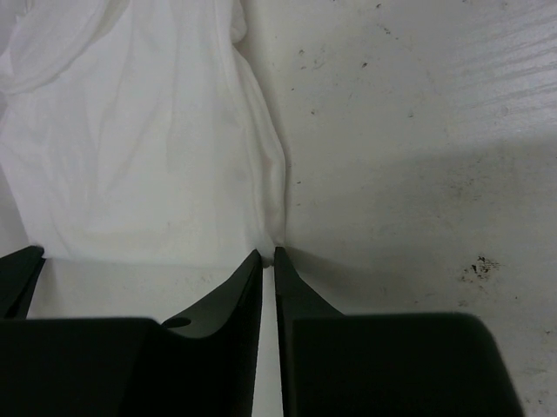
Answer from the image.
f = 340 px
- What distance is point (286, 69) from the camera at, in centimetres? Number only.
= 13.3
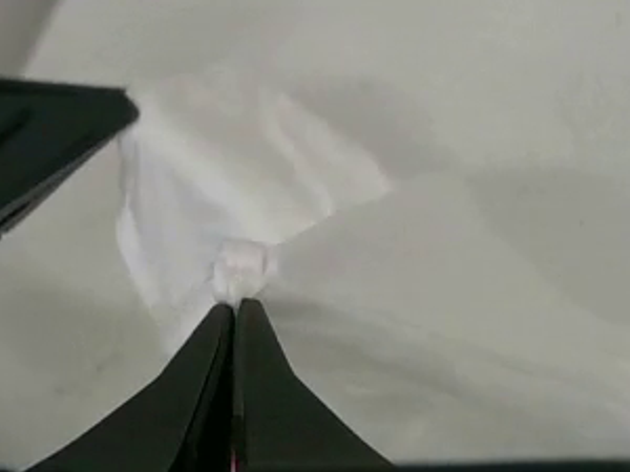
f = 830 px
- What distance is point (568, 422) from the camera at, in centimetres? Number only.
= 36.0
